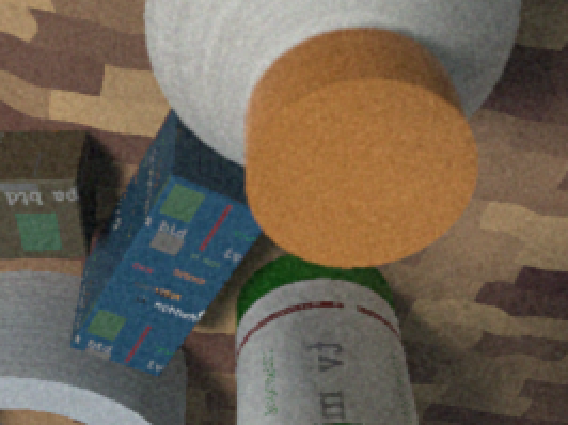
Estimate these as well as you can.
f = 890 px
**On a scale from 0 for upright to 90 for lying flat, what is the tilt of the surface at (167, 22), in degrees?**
33 degrees

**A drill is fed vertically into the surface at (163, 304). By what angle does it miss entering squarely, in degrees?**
0 degrees

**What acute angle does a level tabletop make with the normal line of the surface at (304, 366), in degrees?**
0 degrees

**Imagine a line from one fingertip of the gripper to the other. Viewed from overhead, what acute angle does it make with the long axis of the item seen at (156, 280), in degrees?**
61 degrees

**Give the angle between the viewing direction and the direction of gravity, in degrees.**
38 degrees

